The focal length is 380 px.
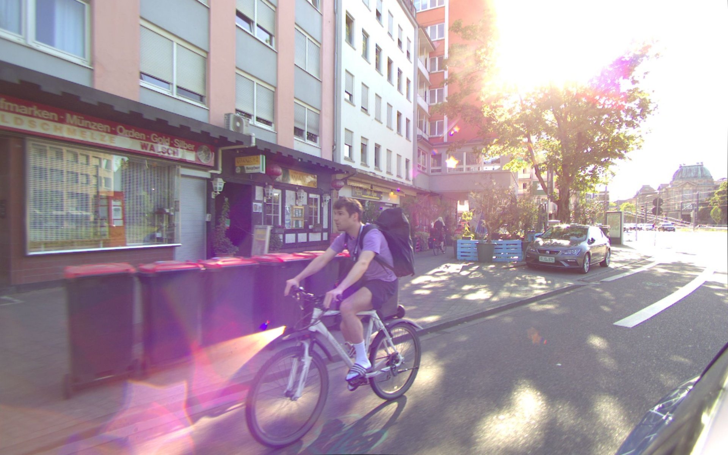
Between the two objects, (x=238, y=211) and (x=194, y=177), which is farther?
(x=238, y=211)

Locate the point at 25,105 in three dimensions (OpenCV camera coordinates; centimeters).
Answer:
(-631, -215, 713)

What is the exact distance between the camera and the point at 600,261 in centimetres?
1389

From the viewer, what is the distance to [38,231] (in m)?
7.94

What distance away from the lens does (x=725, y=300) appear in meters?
7.21

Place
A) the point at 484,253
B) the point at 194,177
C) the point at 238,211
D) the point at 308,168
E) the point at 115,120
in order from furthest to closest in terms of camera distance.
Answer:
1. the point at 308,168
2. the point at 484,253
3. the point at 238,211
4. the point at 194,177
5. the point at 115,120

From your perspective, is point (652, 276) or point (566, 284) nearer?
point (566, 284)

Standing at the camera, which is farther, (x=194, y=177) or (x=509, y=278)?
(x=194, y=177)

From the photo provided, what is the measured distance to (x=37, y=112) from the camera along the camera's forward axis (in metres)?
7.30

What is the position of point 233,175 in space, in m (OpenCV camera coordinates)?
(-4.05, -1.48, 12.18)

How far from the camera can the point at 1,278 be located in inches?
292

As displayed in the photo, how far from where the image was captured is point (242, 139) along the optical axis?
10713mm

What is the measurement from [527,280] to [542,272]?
77.5 inches

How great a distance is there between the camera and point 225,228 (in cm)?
1140

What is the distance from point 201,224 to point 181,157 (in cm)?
202

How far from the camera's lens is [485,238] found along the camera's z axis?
15.3 metres

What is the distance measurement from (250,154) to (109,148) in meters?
3.97

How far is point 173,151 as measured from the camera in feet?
32.9

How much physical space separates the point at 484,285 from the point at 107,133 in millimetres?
9208

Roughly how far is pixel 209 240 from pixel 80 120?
4.48 m

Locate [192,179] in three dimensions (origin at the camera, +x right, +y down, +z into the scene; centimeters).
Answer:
(-483, -120, 1090)

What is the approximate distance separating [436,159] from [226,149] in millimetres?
25371

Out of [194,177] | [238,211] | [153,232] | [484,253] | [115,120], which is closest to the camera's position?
[115,120]
